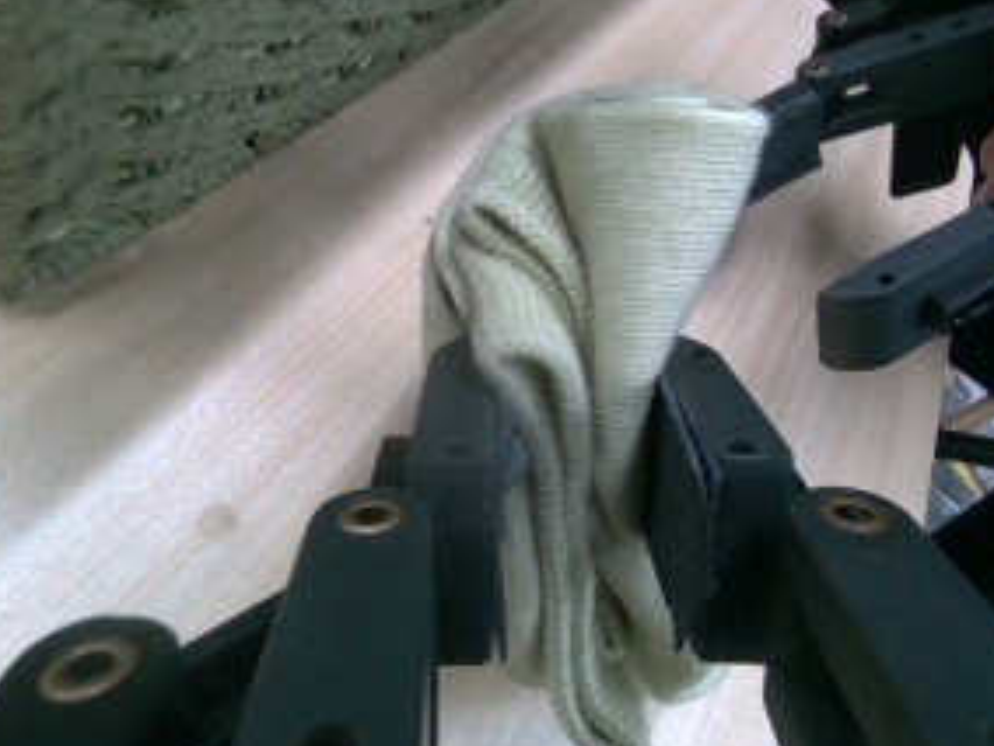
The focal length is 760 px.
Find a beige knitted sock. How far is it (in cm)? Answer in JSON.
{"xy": [596, 197], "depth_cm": 8.8}
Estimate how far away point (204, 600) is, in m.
0.121
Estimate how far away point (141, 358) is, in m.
0.133
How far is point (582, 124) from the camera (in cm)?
8.7
